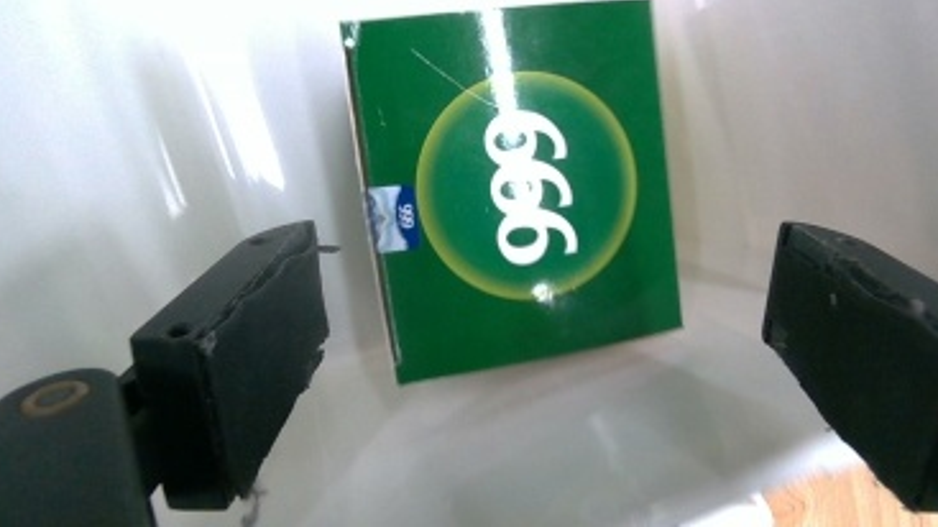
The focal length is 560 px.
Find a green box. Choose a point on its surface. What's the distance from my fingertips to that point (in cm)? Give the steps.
Where the fingertips would meet: pixel (543, 262), depth ≈ 11.2 cm
Green box: pixel (507, 95), depth ≈ 13.0 cm
Forward = object depth - fingertip depth = 13.0 - 11.2 = 1.8 cm
Right of the fingertips ≈ -0.7 cm
Down from the fingertips ≈ -3.8 cm
Straight-line distance = √(forward² + right² + down²) = √(1.8² + (-0.7)² + (-3.8)²) = 4.3 cm
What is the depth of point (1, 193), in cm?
18.3
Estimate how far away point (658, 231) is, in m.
0.141
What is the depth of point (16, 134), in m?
0.183
